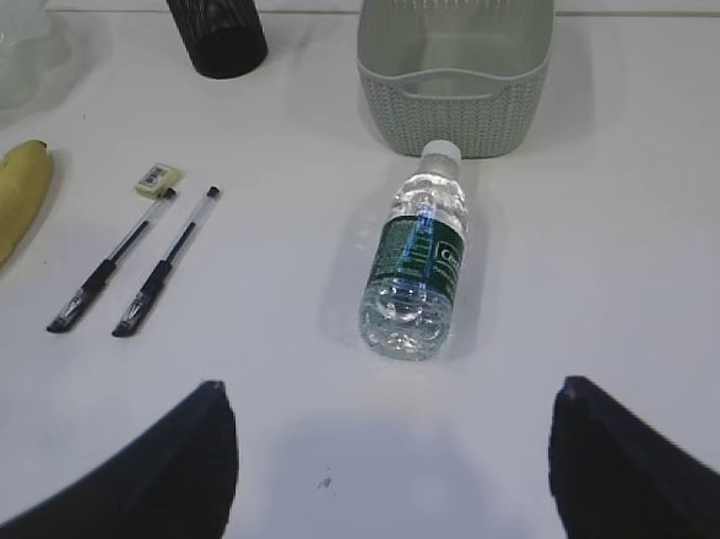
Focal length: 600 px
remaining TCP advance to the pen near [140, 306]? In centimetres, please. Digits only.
30.4
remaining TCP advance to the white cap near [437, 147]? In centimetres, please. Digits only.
36.6
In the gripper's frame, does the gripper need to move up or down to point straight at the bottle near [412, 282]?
down
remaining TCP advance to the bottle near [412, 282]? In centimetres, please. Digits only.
24.4
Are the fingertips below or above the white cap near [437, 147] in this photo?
below
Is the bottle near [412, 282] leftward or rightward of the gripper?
right
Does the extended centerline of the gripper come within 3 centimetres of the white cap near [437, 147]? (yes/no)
no
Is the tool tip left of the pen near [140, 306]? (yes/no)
no
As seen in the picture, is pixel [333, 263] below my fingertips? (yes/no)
no
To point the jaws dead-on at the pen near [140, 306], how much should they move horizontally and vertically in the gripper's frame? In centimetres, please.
18.0 left and 13.7 down
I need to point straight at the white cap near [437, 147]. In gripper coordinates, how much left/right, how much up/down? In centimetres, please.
4.5 right and 3.3 down
